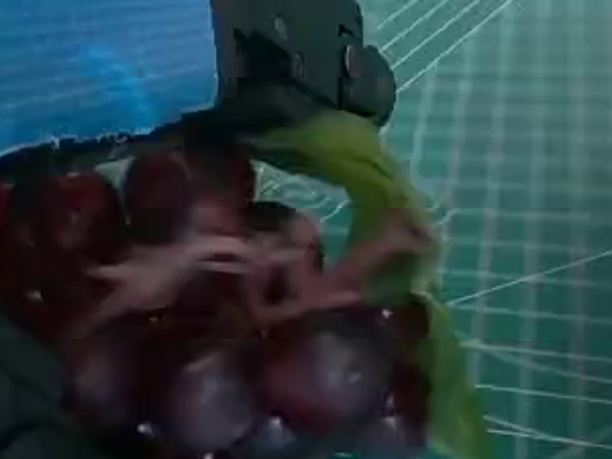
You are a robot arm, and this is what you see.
the surface at <278, 382> camera range:
10.5 centimetres
the surface at <553, 107> range from camera:
21.9 centimetres
the surface at <245, 404>–the surface at <278, 382> distance:
0.5 centimetres
distance from camera to the surface at <578, 54>:
23.7 centimetres
the surface at <482, 364> camera range:
16.0 centimetres
